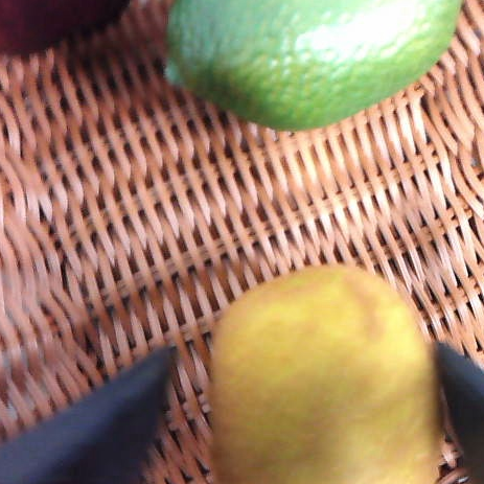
[request] quick one: does the basket located at (128, 207) move right or left to get to the fruit located at (325, 400)?
[reply] Right
[request] Would the fingertips undershoot the level of the basket located at (128, 207) were the gripper moved 8.3 centimetres forward along its axis?
[reply] No
[request] On the screen, which way vertically is the fruit located at (325, 400) from the basket located at (128, 207)? Up or down?
[reply] Down
[request] The basket located at (128, 207) is staying where it is; to get the fruit located at (325, 400) there, must it go farther from the camera or closer to it?
[reply] Farther
